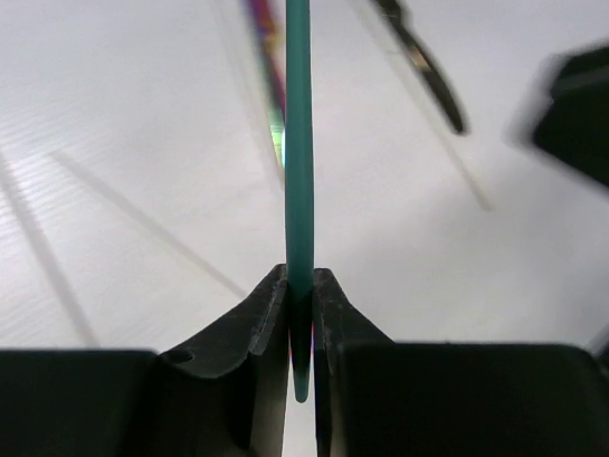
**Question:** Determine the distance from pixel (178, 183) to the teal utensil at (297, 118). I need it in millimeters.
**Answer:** ~177 millimeters

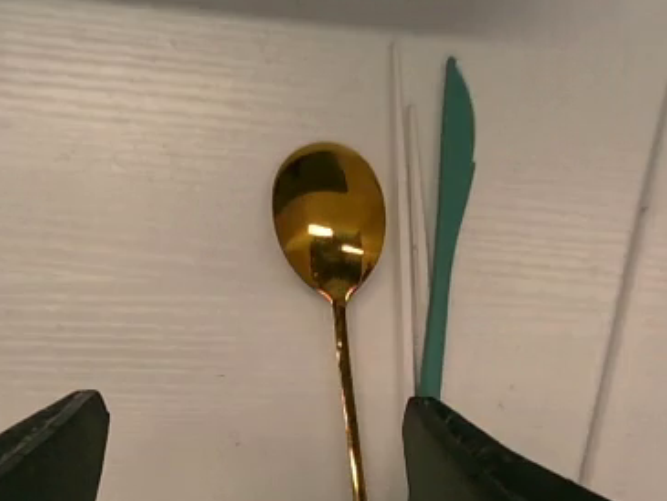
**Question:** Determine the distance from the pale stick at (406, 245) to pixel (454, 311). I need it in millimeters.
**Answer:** ~30 millimeters

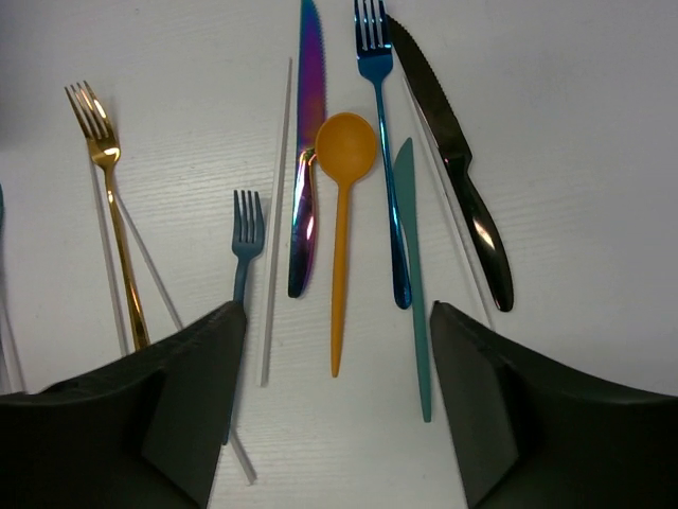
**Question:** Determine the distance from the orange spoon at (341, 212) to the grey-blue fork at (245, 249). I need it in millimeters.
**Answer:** ~73 millimeters

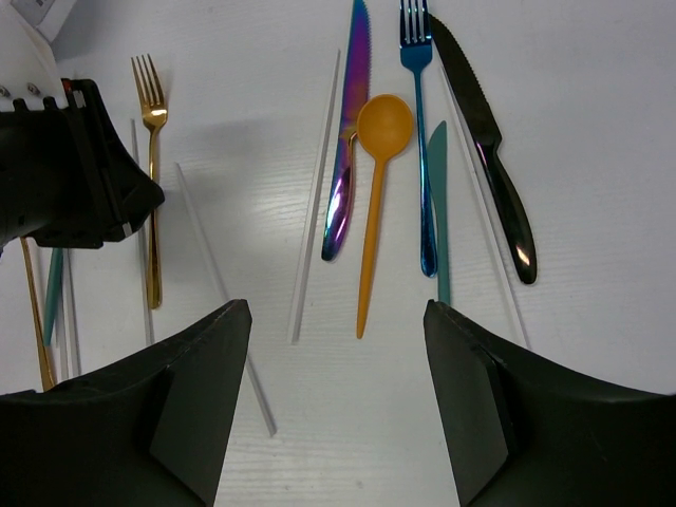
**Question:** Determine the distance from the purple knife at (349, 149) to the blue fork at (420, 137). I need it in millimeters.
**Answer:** ~53 millimeters

